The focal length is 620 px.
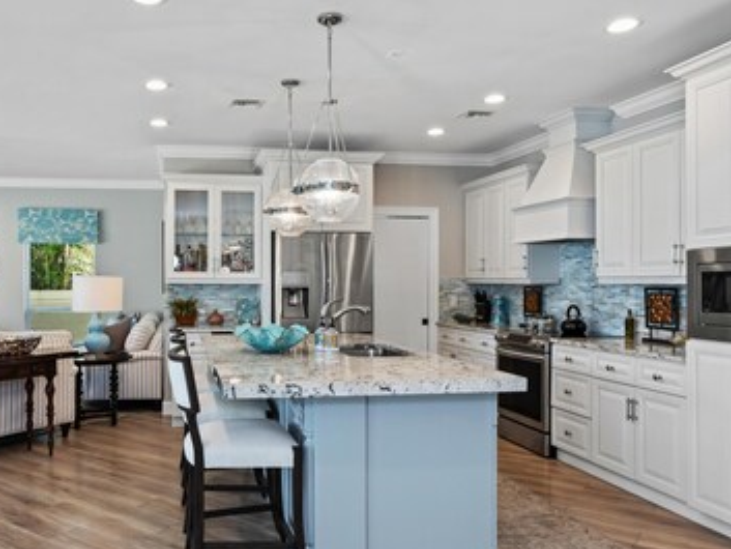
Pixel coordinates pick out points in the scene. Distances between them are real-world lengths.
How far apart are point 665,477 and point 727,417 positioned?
1.97ft

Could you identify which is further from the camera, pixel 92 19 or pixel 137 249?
pixel 137 249

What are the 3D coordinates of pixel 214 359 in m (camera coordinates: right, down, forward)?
(-0.78, 0.44, 3.05)

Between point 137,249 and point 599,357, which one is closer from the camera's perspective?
point 599,357

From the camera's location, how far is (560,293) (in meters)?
5.52

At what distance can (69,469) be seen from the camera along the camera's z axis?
387cm

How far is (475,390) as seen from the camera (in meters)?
2.42

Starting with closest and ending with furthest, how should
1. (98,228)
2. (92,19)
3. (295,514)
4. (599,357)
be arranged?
1. (295,514)
2. (92,19)
3. (599,357)
4. (98,228)

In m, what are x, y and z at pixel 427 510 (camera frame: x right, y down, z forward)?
(0.24, 0.97, 2.56)

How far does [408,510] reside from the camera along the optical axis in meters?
2.53

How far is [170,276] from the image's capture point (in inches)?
216

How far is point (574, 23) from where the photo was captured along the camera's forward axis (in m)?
3.39

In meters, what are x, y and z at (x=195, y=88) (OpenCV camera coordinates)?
(-1.14, -1.24, 4.03)

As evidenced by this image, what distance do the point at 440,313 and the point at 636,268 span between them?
220 cm

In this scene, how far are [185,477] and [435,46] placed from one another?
2.68 m

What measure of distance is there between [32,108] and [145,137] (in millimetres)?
1131

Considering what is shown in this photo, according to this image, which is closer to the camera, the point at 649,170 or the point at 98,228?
the point at 649,170

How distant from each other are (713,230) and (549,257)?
2124 mm

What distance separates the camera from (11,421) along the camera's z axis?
4384mm

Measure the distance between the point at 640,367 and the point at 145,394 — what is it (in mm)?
4393

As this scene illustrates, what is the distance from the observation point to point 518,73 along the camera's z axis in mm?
4115

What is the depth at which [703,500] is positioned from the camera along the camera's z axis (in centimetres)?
340

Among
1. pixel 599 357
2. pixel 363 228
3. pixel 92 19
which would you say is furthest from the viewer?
pixel 363 228
